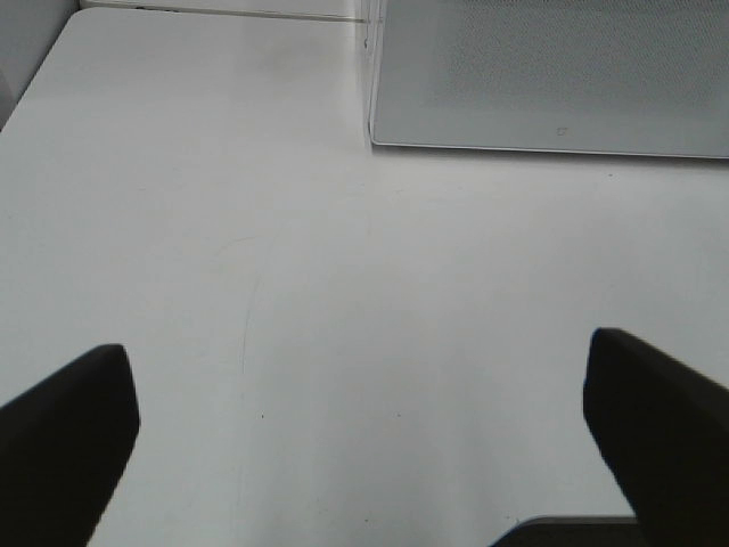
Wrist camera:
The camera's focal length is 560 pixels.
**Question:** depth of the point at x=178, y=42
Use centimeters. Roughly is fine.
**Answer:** 64

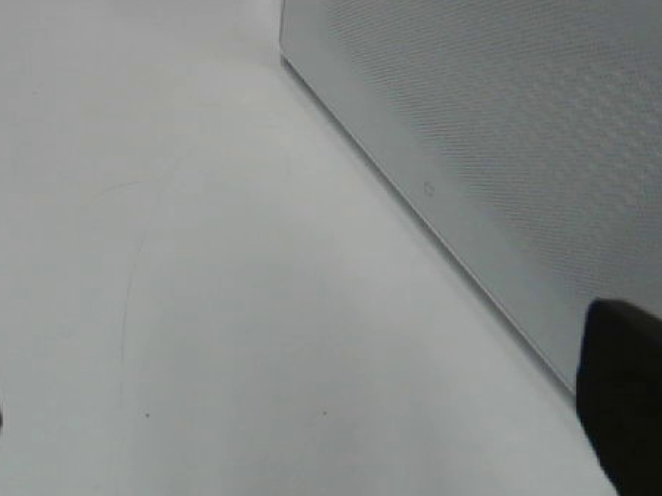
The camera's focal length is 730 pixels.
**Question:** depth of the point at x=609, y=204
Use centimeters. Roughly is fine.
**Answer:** 33

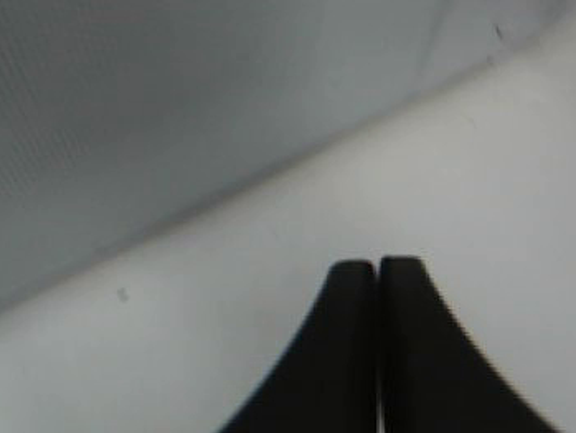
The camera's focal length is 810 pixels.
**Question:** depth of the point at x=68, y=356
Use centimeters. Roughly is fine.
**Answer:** 27

